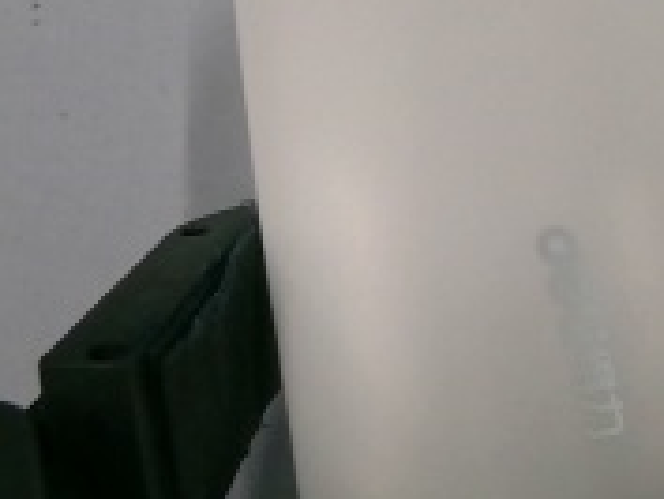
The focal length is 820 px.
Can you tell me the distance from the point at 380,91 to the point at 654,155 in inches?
1.21

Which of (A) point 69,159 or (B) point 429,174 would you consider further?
(A) point 69,159

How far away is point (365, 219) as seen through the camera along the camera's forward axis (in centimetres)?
8.6

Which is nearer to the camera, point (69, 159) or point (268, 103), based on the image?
point (268, 103)

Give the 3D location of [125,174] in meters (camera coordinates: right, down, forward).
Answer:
(-0.029, -0.011, 0.126)

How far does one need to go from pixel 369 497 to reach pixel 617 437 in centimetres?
2.5

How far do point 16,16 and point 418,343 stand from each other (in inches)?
3.57

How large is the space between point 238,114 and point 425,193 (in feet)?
0.166

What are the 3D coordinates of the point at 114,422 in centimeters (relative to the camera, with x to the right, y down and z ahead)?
(-1.7, 1.4, 6.8)

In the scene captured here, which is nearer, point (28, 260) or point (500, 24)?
point (500, 24)

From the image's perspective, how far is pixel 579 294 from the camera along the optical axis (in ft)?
0.265

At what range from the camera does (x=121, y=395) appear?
0.068 m

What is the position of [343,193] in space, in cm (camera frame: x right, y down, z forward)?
(0.2, -0.6, 8.7)

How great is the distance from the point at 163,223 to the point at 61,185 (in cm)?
1.6

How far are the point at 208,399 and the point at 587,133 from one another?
4.7cm

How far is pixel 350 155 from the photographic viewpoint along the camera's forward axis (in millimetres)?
88

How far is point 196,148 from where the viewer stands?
0.127 meters

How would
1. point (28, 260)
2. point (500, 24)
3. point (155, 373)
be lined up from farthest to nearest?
point (28, 260), point (500, 24), point (155, 373)

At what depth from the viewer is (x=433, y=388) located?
0.080m

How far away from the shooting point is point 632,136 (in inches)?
3.34

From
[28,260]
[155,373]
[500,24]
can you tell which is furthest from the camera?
[28,260]

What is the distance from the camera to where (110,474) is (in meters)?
0.070

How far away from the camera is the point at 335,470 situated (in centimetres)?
8.0
